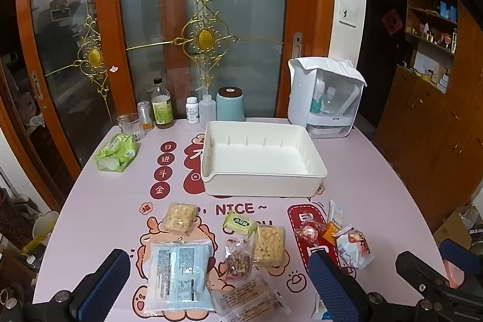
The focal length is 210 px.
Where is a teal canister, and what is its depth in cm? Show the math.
Location: (230, 103)
Edges: (216, 104), (243, 103)
Apparent span = √((243 − 216)² + (104 − 103)²) = 27 px
True span ≈ 9.8 cm
Distance = focal length × true span / apparent span = 210 × 9.8 / 27 = 76.2 cm
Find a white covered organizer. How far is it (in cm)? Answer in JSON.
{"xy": [325, 96], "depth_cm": 64.1}
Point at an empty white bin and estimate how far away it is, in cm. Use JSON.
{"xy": [262, 160], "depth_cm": 65.4}
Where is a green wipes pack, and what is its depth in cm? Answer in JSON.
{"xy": [116, 151], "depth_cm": 63.1}
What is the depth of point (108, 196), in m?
0.558
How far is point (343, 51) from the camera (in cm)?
62.1
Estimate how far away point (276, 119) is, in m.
0.842
